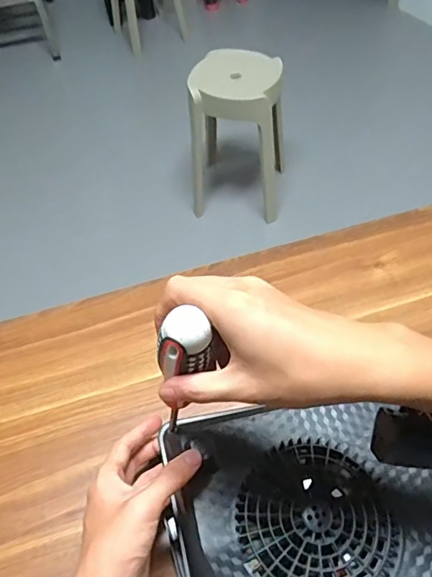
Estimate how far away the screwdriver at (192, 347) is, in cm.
36.5
